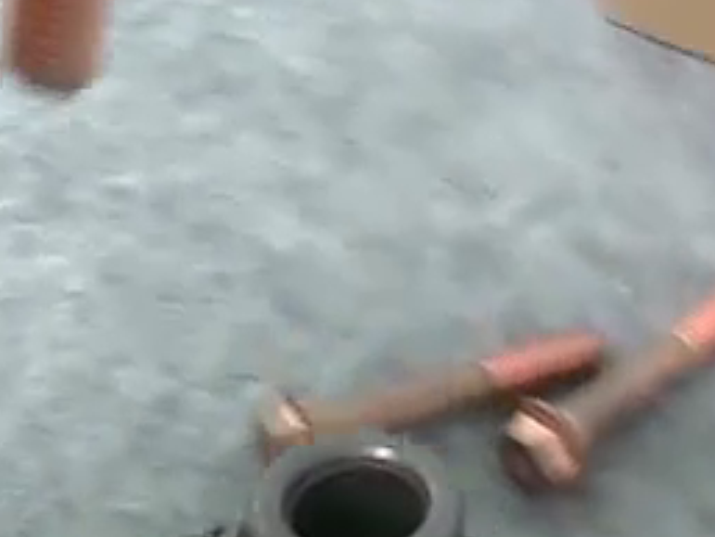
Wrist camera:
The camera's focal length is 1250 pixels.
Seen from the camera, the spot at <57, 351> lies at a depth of 26.1 centimetres.
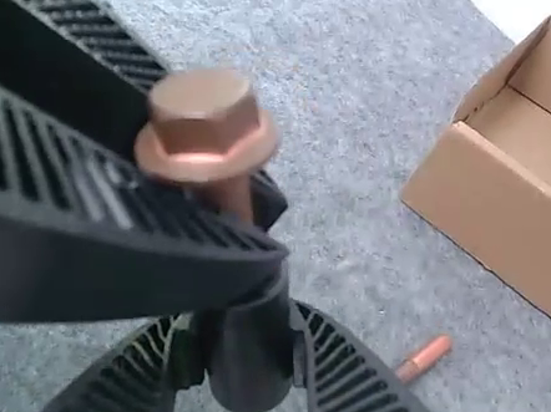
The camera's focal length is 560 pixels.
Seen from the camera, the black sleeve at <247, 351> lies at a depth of 11.4 centimetres.
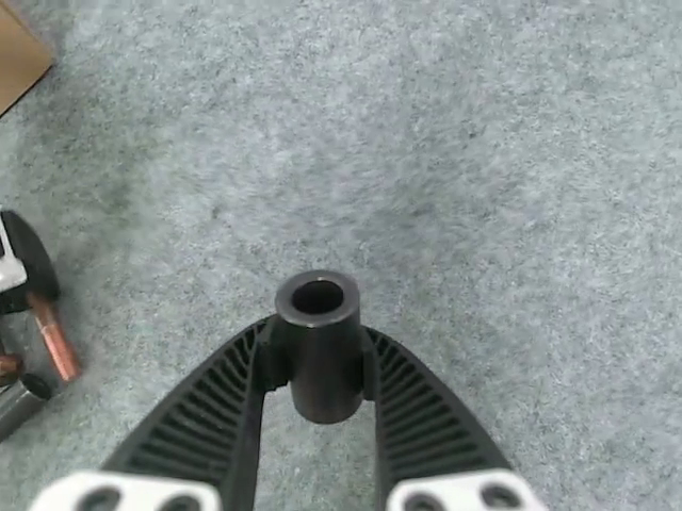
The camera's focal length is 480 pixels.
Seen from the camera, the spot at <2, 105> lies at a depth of 28.8 centimetres.
